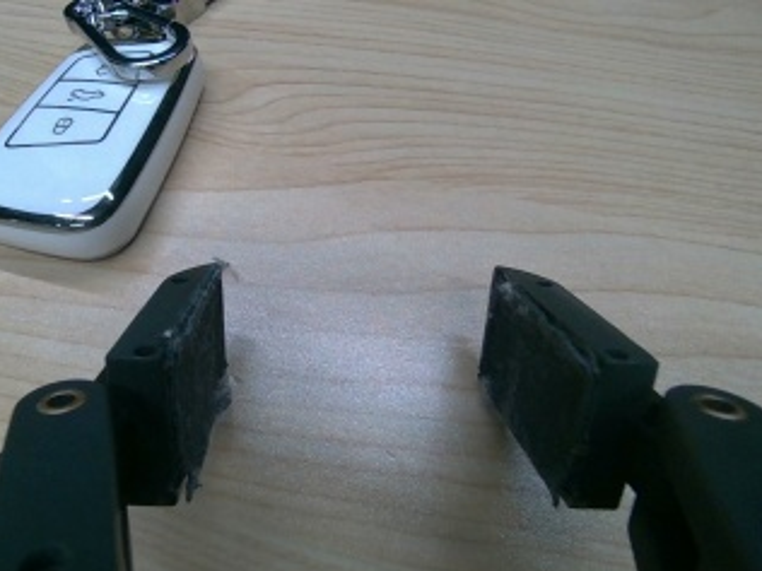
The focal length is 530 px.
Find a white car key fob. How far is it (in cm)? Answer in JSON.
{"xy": [56, 189], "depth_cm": 11.0}
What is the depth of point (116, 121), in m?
0.119
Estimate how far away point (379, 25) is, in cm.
16.5
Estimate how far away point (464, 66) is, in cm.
15.6
